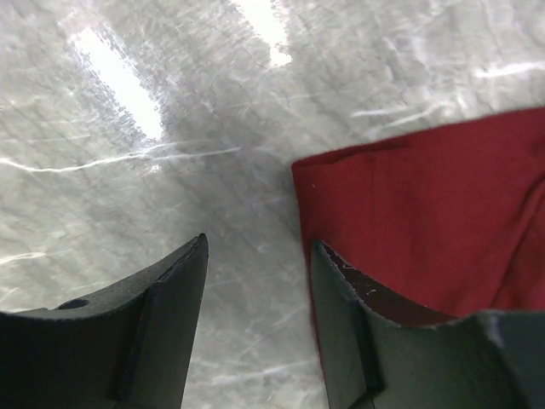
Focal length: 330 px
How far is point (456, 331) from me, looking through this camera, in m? about 0.04 m
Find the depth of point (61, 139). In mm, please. about 130 mm
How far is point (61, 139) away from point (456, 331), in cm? about 14 cm
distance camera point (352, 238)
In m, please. about 0.16 m
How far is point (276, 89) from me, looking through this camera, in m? about 0.13 m
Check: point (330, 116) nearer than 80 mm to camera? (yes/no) no
